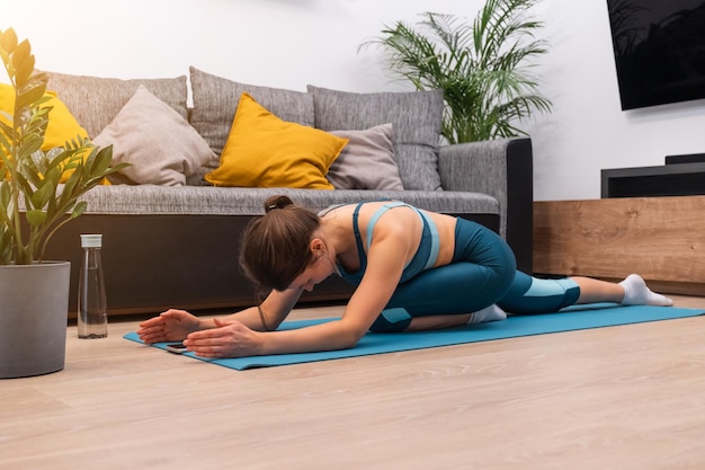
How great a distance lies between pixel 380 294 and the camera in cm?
192

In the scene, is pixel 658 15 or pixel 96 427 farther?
pixel 658 15

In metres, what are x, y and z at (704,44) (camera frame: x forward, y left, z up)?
(3.94, -1.69, 0.92)

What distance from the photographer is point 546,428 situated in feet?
4.03

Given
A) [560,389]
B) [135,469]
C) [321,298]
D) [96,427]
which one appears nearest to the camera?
[135,469]

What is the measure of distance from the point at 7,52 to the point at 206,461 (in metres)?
0.94

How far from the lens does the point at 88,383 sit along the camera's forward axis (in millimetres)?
1631

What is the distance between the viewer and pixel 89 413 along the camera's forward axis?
137 centimetres

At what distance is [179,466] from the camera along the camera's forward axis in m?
1.05

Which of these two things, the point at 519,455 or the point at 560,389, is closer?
the point at 519,455

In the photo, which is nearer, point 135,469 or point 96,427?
point 135,469

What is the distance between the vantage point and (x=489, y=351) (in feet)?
6.57

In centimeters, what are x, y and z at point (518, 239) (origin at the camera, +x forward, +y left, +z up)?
(362, -74, -2)

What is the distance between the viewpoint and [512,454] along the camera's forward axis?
1.09m

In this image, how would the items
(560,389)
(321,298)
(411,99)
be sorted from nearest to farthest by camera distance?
(560,389), (321,298), (411,99)

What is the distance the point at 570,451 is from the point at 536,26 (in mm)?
3808

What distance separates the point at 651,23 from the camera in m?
4.16

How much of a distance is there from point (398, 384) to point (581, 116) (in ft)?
11.2

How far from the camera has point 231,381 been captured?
163cm

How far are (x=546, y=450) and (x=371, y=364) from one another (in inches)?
29.3

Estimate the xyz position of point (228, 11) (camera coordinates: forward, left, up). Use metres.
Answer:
(4.08, 0.62, 1.11)

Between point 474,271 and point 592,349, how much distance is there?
0.43m

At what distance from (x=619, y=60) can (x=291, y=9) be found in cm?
176
